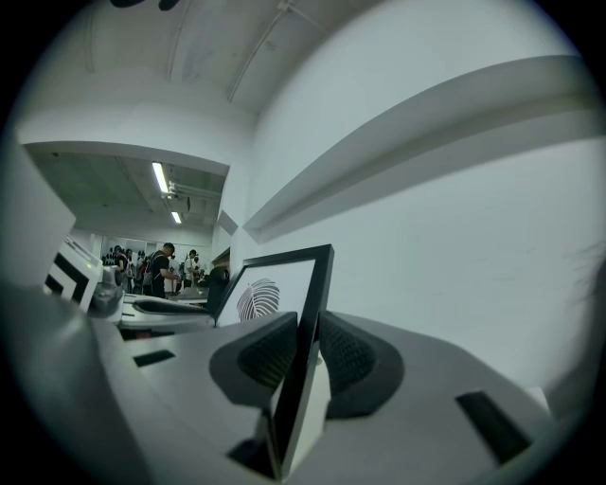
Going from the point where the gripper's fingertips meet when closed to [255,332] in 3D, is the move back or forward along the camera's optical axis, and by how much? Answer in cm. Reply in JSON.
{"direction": "back", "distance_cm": 3.3}

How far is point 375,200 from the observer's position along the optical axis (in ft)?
1.463

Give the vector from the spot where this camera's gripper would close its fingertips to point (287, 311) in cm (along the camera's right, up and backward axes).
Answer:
(-1.1, -1.4, -1.9)

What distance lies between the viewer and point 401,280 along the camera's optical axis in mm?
353

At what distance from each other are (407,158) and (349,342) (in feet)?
1.693

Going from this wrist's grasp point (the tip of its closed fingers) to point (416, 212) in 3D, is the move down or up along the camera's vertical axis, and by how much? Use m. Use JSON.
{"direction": "up", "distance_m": 0.129}

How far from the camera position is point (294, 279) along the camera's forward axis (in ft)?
0.463

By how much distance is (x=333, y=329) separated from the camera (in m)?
0.089

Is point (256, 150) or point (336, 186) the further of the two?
point (256, 150)

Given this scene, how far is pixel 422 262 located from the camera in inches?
12.43

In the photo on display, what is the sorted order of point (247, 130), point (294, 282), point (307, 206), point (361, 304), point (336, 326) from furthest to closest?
point (247, 130) > point (307, 206) > point (361, 304) > point (294, 282) > point (336, 326)

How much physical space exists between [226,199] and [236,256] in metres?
0.506

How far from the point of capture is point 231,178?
1.206 meters

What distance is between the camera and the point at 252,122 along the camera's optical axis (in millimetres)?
1577

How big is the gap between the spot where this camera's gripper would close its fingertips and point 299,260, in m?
0.055

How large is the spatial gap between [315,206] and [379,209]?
322 mm

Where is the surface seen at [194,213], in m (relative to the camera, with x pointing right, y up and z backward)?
(-3.976, 0.934, -4.296)

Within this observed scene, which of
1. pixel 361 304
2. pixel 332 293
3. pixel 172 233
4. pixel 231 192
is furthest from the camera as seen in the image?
pixel 172 233

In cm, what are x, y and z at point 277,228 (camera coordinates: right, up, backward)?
(-19.8, 7.7, -97.4)

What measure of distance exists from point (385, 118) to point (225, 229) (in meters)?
1.563

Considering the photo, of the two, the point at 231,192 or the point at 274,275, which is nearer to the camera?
the point at 274,275

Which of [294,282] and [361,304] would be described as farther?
[361,304]

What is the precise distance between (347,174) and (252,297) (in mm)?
559

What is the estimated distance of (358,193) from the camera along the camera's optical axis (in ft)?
1.649

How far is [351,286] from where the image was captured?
0.482 meters

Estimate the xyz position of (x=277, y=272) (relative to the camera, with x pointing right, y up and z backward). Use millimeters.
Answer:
(-32, -36, -155)

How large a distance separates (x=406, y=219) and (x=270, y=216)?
0.820 m
